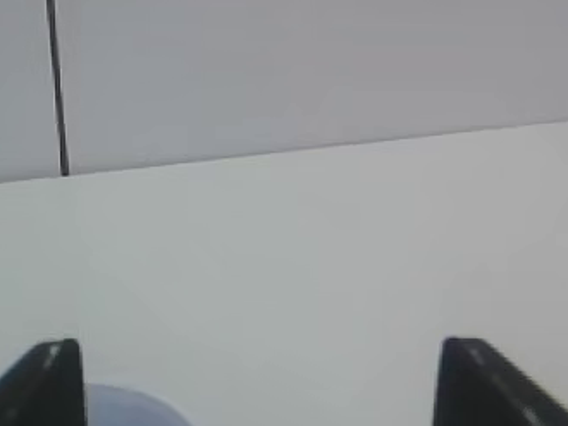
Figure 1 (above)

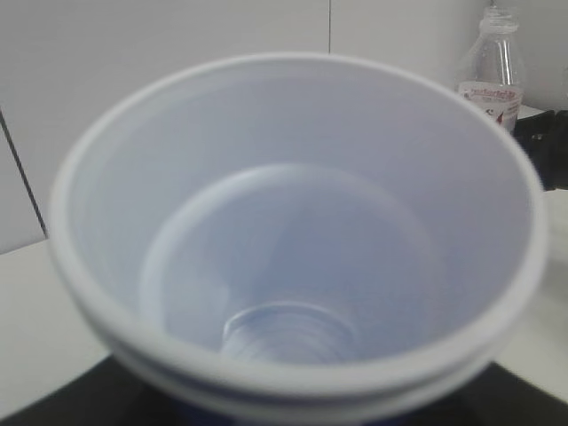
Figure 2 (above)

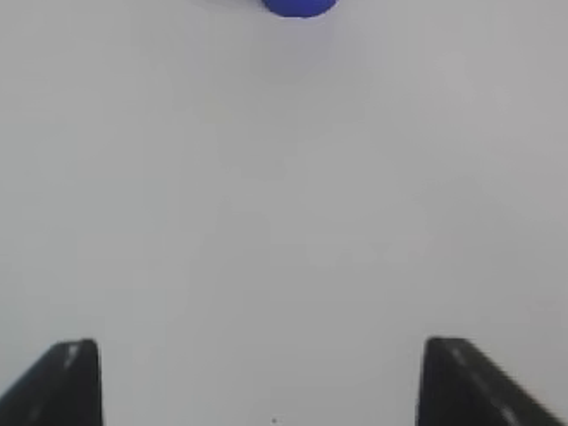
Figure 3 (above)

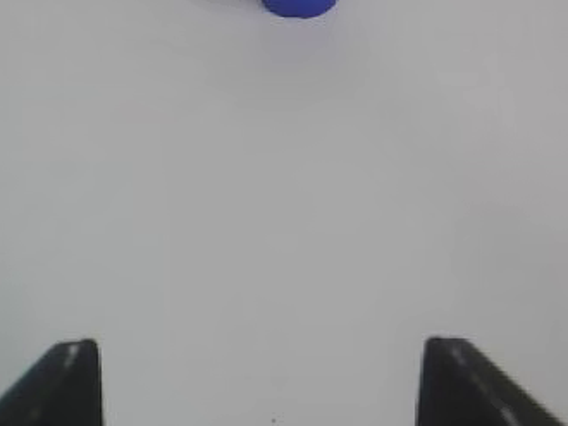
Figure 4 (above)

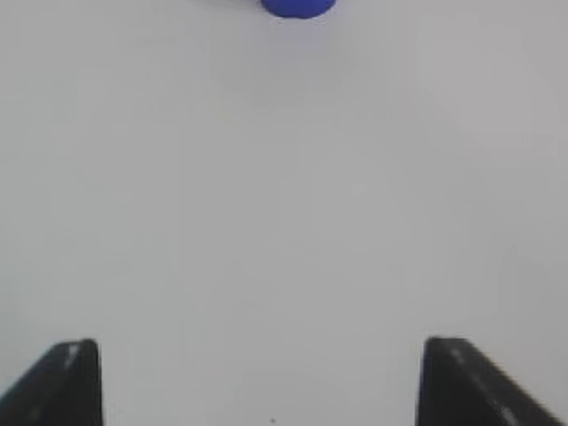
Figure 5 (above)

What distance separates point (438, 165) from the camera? The camera is separated from point (438, 165) by 446 mm.
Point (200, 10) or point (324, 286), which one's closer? In this photo, of point (324, 286) and point (200, 10), the one closer to the camera is point (324, 286).
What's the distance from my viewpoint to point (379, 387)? The camera sees point (379, 387) at a depth of 372 mm.
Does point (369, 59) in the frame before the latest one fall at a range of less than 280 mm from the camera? Nope.
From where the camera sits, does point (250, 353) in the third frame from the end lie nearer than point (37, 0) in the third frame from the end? Yep.
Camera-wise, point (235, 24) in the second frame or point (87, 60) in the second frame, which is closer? Between point (235, 24) in the second frame and point (87, 60) in the second frame, the one more in the foreground is point (87, 60) in the second frame.
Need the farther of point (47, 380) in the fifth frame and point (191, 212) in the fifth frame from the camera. In terms of distance to the camera, between point (47, 380) in the fifth frame and point (191, 212) in the fifth frame the larger belongs to point (191, 212) in the fifth frame.
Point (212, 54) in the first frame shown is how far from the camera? The z-distance from the camera to point (212, 54) in the first frame shown is 470 mm.
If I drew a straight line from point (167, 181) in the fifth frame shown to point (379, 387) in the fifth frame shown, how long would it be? distance from point (167, 181) in the fifth frame shown to point (379, 387) in the fifth frame shown is roughly 154 mm
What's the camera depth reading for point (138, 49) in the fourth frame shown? From the look of it, point (138, 49) in the fourth frame shown is 501 mm from the camera.
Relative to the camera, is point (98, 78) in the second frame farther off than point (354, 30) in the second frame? Nope.
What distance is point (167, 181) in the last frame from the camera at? From where the picture was taken, point (167, 181) in the last frame is about 442 mm away.
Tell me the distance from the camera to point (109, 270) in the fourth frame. The distance between the lens and point (109, 270) in the fourth frame is 408 mm.
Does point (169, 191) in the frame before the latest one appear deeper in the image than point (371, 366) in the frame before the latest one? Yep.
